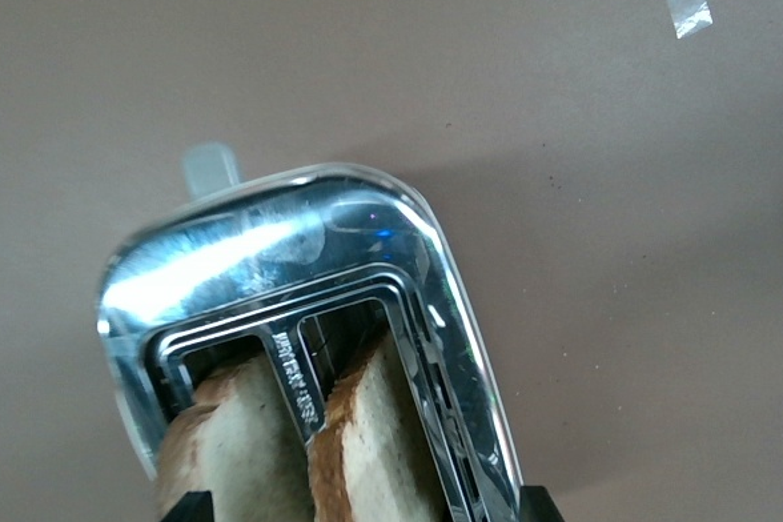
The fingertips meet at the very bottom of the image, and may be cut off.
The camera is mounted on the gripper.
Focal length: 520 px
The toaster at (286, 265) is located 0.09 meters from the end effector's fingertips.
